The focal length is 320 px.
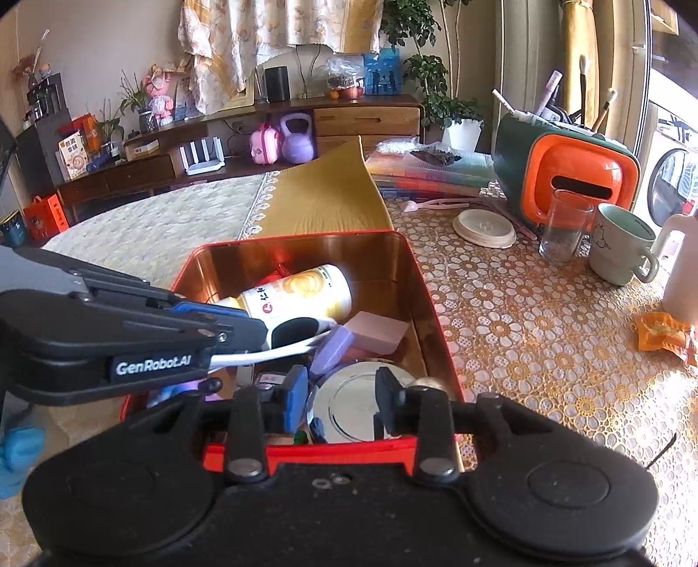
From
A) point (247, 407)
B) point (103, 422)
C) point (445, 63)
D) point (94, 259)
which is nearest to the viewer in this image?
point (247, 407)

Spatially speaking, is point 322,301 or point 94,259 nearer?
point 322,301

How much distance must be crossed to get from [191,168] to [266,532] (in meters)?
2.039

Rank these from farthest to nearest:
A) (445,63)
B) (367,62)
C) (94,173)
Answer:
(94,173)
(367,62)
(445,63)

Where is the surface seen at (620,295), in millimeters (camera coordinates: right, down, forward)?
(327, -3, 280)

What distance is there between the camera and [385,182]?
0.454 metres

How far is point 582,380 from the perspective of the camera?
8.28 inches

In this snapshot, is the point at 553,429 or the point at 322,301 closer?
the point at 553,429

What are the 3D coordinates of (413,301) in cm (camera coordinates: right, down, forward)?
(5.5, 0.2, 24.9)

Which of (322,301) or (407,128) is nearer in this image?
(322,301)

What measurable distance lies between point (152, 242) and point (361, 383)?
0.390 meters

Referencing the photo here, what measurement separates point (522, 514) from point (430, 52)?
1812 mm

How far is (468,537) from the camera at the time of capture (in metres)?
0.038

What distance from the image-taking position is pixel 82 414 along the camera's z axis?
0.665ft

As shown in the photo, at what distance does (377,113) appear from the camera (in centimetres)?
135.9

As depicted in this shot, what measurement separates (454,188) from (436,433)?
1.422 ft

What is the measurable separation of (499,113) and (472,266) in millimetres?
1443

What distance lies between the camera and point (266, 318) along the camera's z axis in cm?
21.7

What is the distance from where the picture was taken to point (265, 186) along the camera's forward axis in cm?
52.3

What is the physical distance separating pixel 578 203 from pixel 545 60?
1.301 meters

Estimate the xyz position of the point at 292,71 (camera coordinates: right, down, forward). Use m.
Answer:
(-0.291, -1.293, 1.511)

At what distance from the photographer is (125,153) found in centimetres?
152.9

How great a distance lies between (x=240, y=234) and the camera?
1.321ft
